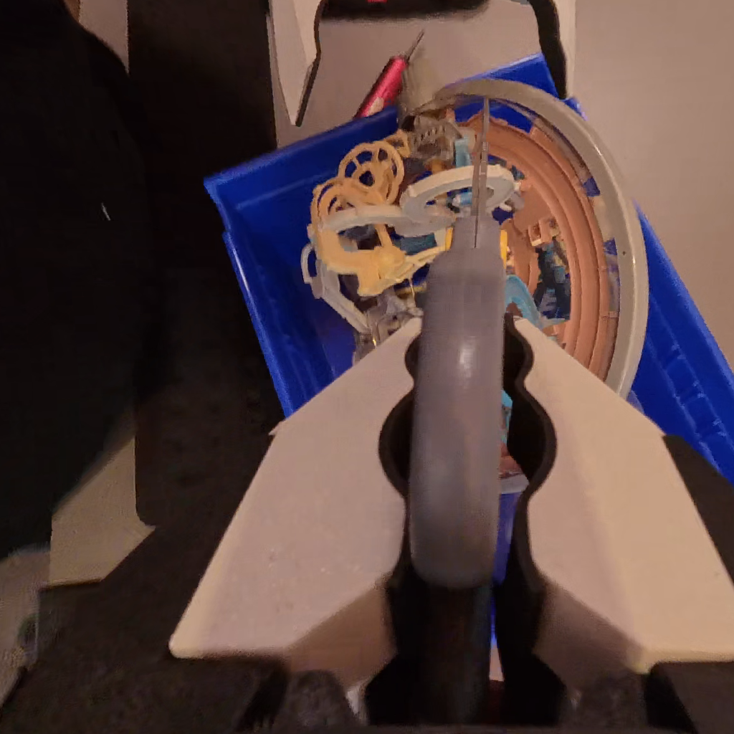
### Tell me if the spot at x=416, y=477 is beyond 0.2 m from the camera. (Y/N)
N

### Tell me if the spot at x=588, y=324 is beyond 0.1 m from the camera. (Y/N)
Y

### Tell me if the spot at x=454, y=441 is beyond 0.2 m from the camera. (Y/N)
N

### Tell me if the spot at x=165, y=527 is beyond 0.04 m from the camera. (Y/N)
Y

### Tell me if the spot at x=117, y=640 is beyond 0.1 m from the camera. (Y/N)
N

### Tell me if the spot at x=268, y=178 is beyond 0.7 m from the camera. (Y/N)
N

